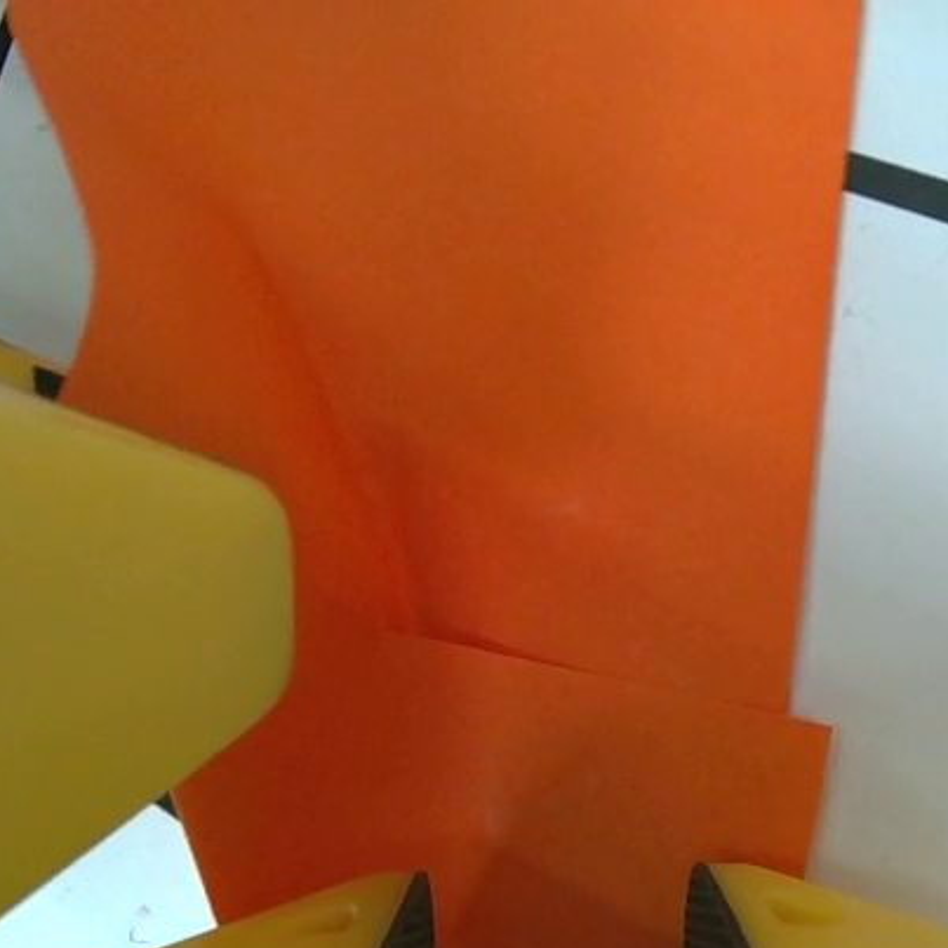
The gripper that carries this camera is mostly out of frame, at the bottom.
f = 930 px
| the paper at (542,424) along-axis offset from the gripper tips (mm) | 32 |
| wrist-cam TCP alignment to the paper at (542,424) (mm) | left by 2, up by 41 |
